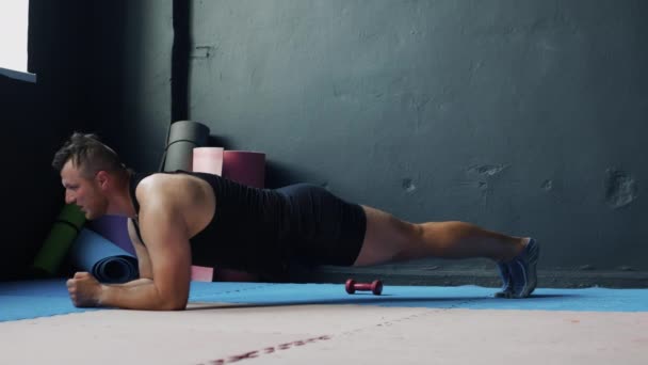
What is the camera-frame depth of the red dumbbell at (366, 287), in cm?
446.1
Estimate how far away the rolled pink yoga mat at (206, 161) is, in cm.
569.1
